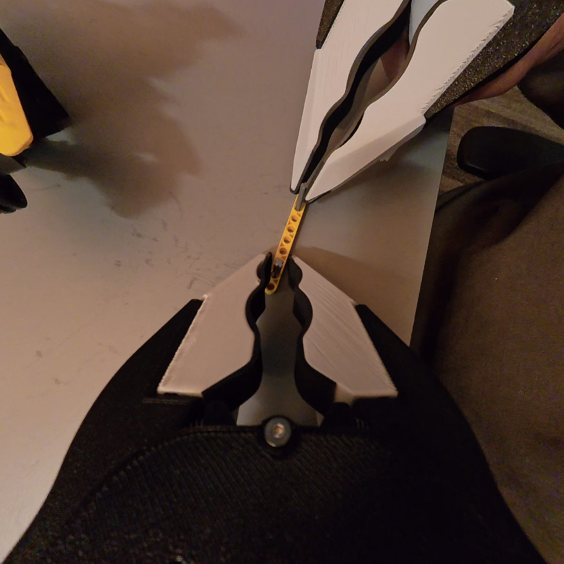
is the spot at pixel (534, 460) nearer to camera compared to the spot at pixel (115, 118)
yes

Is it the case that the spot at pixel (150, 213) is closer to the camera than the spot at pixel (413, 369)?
no

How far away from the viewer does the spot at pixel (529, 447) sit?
107 mm

